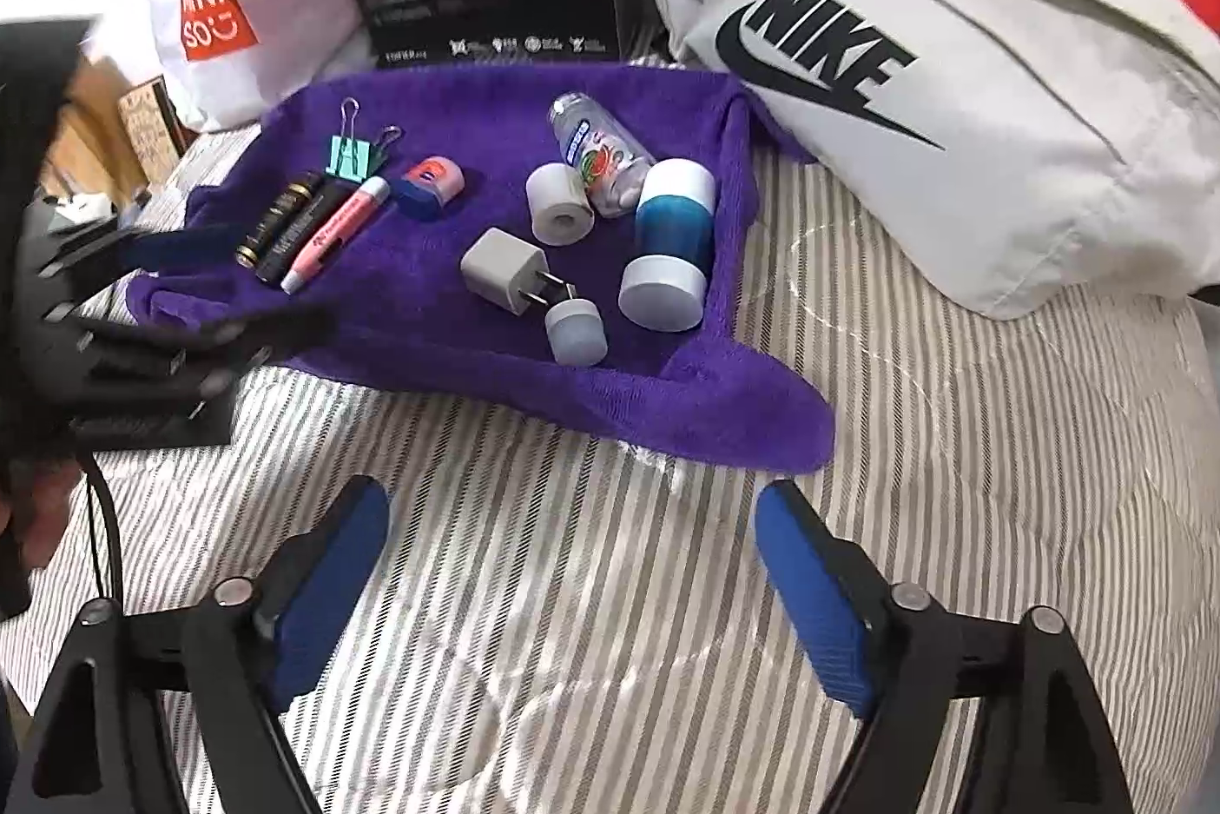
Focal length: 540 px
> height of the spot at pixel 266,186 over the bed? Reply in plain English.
It's 1.7 cm up.
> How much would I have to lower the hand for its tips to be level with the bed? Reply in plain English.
The tips are 7.5 cm up.
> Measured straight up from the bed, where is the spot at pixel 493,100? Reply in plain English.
It's 2.1 cm up.
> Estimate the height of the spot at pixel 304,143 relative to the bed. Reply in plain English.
Its height is 1.6 cm.
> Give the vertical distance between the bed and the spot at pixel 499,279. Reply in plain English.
It's 2.9 cm up.
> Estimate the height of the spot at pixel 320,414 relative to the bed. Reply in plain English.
It's 0.0 cm up.
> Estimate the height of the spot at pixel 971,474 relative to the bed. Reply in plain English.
It's 0.0 cm up.
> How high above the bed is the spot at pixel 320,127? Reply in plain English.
It's 1.9 cm up.
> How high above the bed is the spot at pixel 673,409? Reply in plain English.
Its height is 3.4 cm.
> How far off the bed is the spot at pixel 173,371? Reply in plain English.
Its height is 11.7 cm.
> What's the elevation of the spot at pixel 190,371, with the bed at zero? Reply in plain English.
It's 11.4 cm up.
